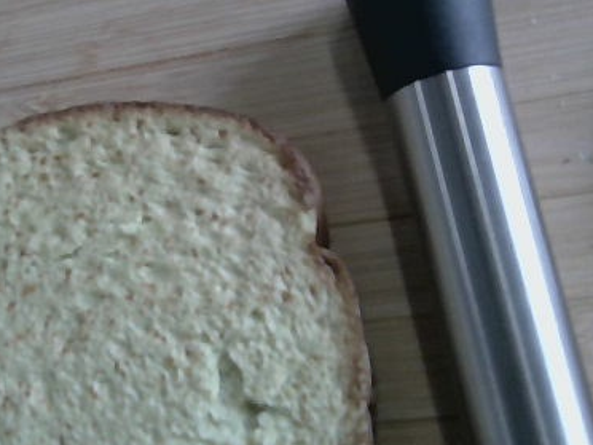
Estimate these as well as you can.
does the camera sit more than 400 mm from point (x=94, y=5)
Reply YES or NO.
NO
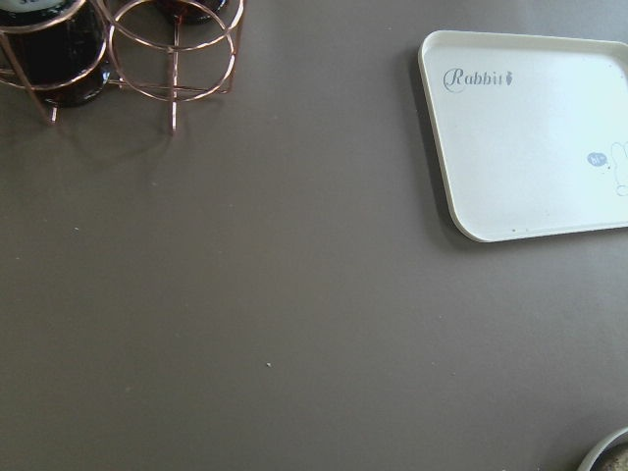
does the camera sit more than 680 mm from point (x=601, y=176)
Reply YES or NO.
NO
